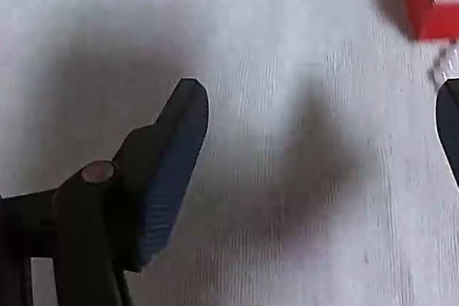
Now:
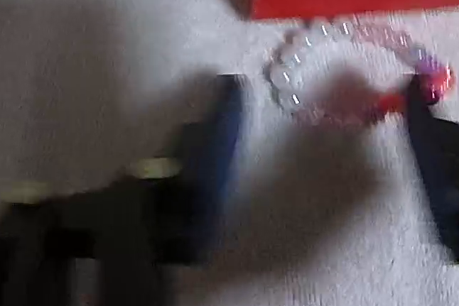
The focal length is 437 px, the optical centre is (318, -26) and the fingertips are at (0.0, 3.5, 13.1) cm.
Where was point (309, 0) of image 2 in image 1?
[455, 26]
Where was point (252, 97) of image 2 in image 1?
[422, 95]
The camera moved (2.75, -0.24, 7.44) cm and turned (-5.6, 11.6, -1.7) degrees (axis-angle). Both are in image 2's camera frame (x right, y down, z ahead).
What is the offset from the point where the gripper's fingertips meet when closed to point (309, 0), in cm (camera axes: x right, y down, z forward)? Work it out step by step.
Match in image 1: (455, 26)
Lens distortion: too large to triangulate
Depth by eye: about 14.0 cm
Right of the camera = (x - centre x) * depth / focal length = (309 - 318) * 14.0 / 437 = -0.3 cm
Down from the camera = (y - centre y) * depth / focal length = (0 - (-26)) * 14.0 / 437 = 0.8 cm
From the fingertips = (right, down, depth) - fingertips = (-0.3, 0.8, 14.0) - (0.0, 3.5, 13.1) = (-0.3, -2.7, 0.9) cm
Between the fingers? no
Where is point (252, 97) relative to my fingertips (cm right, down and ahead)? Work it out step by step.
Match in image 1: (422, 95)
Lens distortion: too large to triangulate
Depth by eye: about 13.3 cm
Right of the camera: about -2.1 cm
Down from the camera: about 3.9 cm
From the fingertips = (right, down, depth) - fingertips = (-2.1, 3.9, 13.3) - (0.0, 3.5, 13.1) = (-2.1, 0.4, 0.2) cm
Between the fingers? maybe
